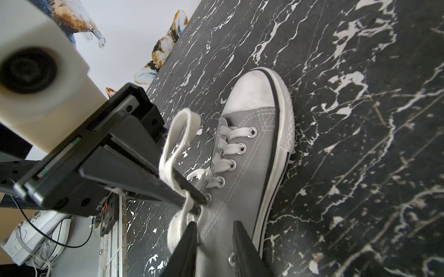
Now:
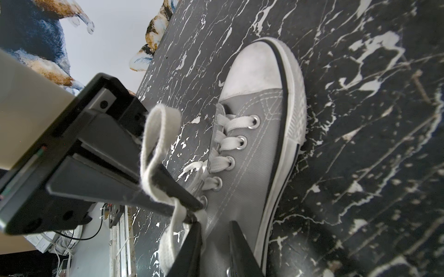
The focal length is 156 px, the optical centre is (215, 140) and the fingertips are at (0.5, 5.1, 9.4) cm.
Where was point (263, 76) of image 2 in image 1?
[260, 96]
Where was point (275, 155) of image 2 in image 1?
[269, 160]
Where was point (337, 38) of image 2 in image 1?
[320, 72]
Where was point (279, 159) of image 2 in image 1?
[273, 164]
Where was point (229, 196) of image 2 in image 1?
[231, 192]
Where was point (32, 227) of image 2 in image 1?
[60, 205]
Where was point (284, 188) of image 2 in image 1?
[277, 191]
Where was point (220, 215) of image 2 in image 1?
[222, 209]
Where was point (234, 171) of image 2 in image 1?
[235, 172]
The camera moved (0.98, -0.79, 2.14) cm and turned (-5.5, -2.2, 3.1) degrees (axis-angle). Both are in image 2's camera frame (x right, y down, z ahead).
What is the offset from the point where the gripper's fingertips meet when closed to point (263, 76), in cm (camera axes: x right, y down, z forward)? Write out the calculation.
In image 1: (260, 96)
Lens distortion: small
With the camera's turn undone = (260, 96) rotated by (5.5, 2.2, -3.1) degrees = (265, 76)
Shift in x = 265 - 263 = 2 px, too small to triangulate
Estimated depth: about 11.8 cm
Right of the camera: about 3.7 cm
Down from the camera: about -4.6 cm
Offset = (right, down, depth) - fingertips = (3.7, -4.6, 11.8) - (0.5, 5.1, 9.4) = (3.2, -9.7, 2.4) cm
Would closing now pinch that exact spot? no
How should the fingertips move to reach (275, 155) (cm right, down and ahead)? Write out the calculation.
In image 1: (269, 160)
Lens distortion: small, but non-square pixels can throw off triangulation
Estimated depth: about 9.7 cm
Right of the camera = (x - centre x) * depth / focal length = (275 - 215) * 9.7 / 156 = 3.7 cm
Down from the camera = (y - centre y) * depth / focal length = (155 - 140) * 9.7 / 156 = 0.9 cm
Offset = (right, down, depth) - fingertips = (3.7, 0.9, 9.7) - (0.5, 5.1, 9.4) = (3.2, -4.2, 0.3) cm
Would closing now pinch that exact spot? no
